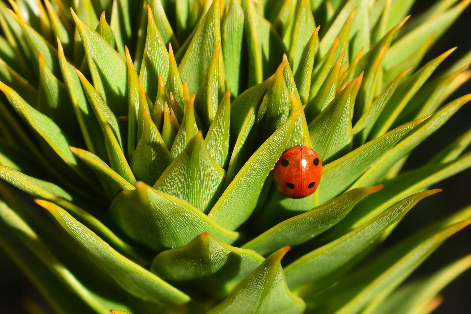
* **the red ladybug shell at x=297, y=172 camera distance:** 58 mm
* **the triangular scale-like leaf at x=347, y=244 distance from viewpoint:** 61 mm
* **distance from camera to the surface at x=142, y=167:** 60 mm
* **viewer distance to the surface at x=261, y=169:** 58 mm
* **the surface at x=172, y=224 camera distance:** 58 mm
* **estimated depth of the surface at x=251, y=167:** 57 mm
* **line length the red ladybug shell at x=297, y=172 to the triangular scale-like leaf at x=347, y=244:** 11 mm
